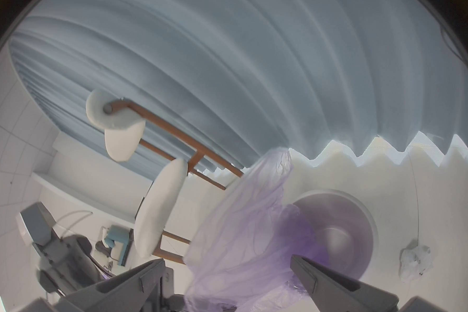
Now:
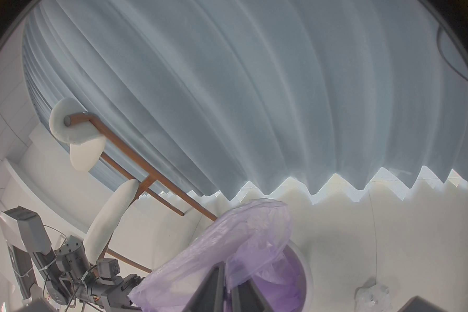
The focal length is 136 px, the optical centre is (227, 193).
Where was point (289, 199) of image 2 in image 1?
[334, 163]
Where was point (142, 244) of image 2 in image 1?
[186, 222]
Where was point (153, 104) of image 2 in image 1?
[191, 80]
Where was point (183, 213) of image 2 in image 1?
[225, 187]
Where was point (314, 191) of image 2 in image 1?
[359, 153]
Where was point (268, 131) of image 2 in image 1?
[310, 95]
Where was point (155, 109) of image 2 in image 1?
[193, 85]
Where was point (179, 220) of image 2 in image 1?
[221, 194]
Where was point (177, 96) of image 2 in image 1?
[213, 69]
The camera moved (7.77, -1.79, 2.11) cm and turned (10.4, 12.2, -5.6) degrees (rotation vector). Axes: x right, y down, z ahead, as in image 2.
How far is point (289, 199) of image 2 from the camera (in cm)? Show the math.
In image 1: (334, 163)
Lens distortion: too large to triangulate
Depth by eye ≈ 53.9 cm
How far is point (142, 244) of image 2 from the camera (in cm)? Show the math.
In image 1: (186, 222)
Lens distortion: too large to triangulate
Depth by eye ≈ 98.1 cm
